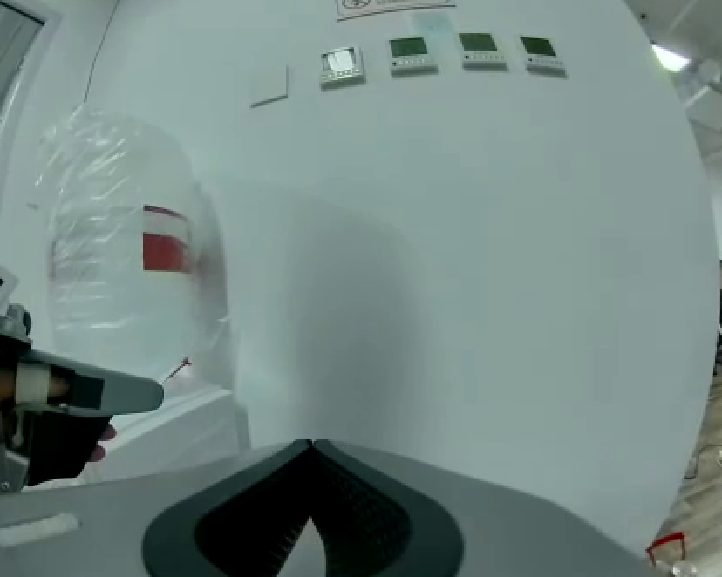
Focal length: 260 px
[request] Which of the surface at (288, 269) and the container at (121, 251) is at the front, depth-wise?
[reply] Going with the container at (121, 251).
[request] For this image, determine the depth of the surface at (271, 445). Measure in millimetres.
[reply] Maybe 436 mm.
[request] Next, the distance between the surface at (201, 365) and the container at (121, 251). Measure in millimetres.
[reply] About 260 mm, straight-line.
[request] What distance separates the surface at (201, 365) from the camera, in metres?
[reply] Roughly 0.433 m.
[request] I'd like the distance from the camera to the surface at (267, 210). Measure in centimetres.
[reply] Its depth is about 45.3 cm.
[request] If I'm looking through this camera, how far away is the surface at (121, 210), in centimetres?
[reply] 27.2 cm, roughly.
